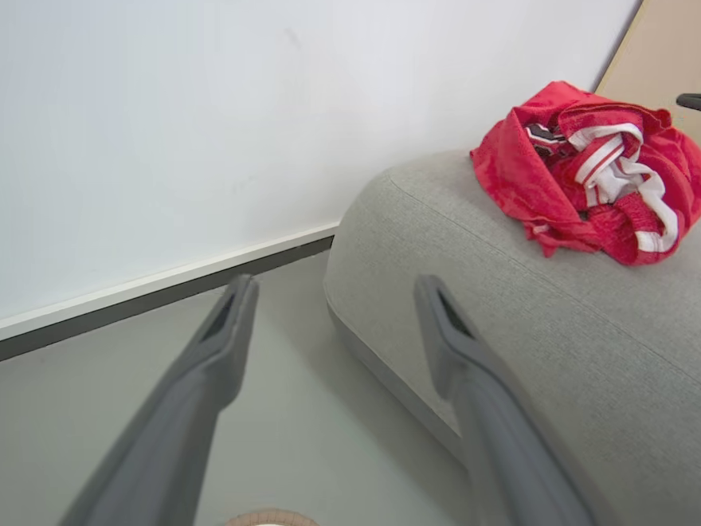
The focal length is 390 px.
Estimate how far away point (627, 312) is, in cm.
34.6
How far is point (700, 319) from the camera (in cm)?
33.6
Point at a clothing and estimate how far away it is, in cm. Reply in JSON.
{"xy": [590, 170], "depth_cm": 39.0}
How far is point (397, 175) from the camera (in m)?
0.50
